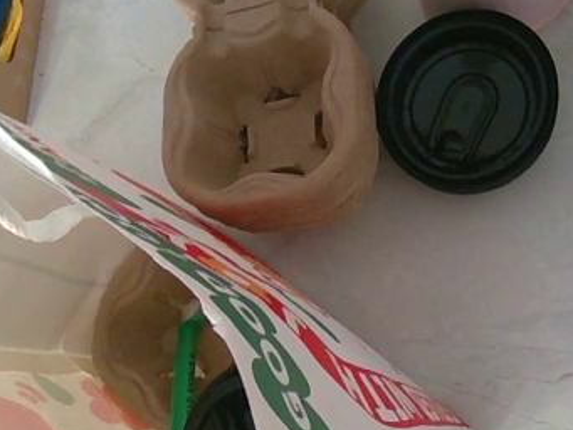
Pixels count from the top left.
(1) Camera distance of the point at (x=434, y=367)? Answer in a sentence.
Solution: Measured from the camera, the point at (x=434, y=367) is 34.7 centimetres away.
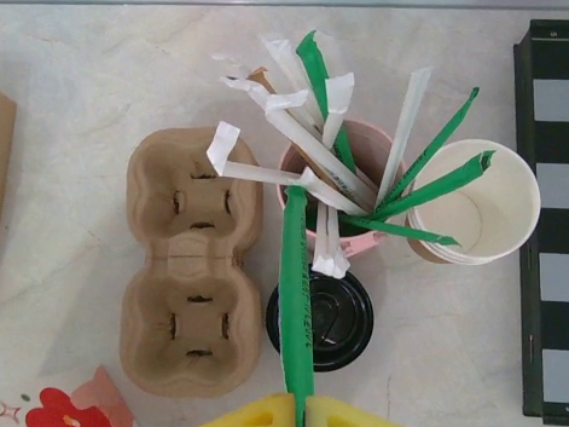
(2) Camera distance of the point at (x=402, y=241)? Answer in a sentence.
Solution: Measured from the camera, the point at (x=402, y=241) is 44.6 centimetres away.
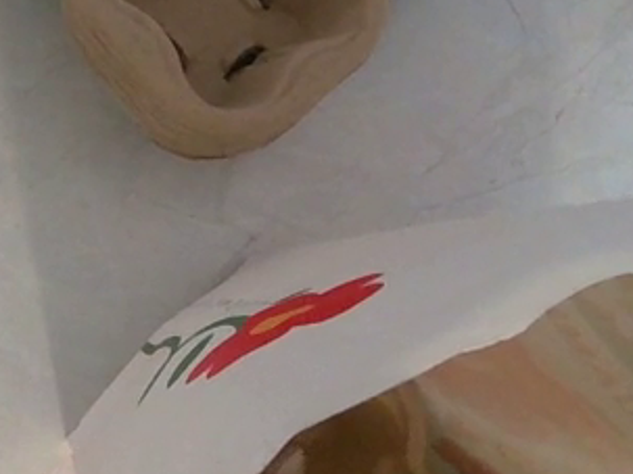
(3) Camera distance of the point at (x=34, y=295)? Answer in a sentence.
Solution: Measured from the camera, the point at (x=34, y=295) is 32.3 centimetres away.
